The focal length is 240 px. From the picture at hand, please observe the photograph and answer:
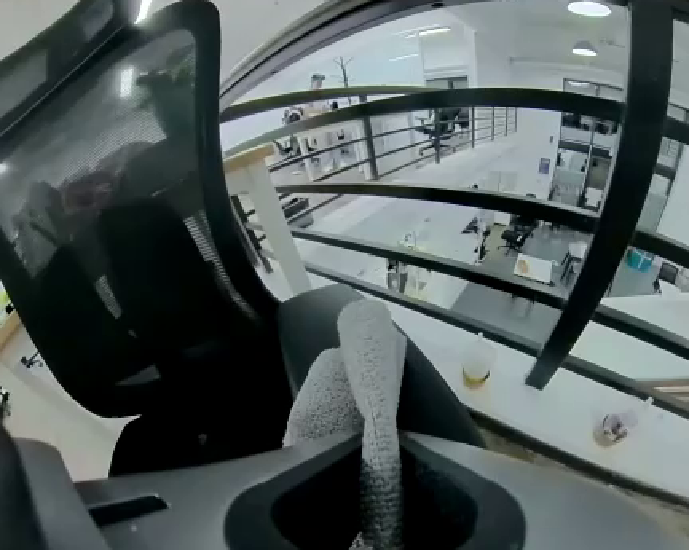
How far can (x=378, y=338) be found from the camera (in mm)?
107

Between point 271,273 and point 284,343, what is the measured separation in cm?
129.3

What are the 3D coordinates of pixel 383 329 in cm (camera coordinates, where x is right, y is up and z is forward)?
(1.8, -2.6, 11.2)

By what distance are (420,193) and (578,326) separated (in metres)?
0.432

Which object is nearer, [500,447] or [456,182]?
[500,447]

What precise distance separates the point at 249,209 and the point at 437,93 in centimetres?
121.0

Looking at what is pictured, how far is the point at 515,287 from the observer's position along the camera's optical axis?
43.3 centimetres

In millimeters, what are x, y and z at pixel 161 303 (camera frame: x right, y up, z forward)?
(-260, -32, 309)

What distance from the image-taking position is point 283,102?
1268 mm

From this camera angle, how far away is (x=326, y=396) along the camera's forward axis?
0.111m

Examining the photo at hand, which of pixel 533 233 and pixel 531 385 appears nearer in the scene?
pixel 531 385

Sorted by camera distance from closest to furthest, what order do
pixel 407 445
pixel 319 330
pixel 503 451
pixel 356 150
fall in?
pixel 407 445 → pixel 319 330 → pixel 503 451 → pixel 356 150

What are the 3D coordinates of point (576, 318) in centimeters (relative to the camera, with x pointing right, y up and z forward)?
(45.3, -6.9, 34.1)

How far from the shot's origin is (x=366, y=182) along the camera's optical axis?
0.588 meters

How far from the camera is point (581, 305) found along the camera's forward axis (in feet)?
1.069

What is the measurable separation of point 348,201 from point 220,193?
1838 millimetres

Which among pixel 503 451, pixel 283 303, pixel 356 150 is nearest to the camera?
pixel 283 303

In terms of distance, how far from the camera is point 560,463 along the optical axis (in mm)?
374

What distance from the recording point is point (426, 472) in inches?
2.43

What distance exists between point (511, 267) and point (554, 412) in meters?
4.248

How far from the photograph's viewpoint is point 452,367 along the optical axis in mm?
644

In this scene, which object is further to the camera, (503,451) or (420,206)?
(420,206)

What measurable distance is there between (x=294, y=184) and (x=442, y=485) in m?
0.817
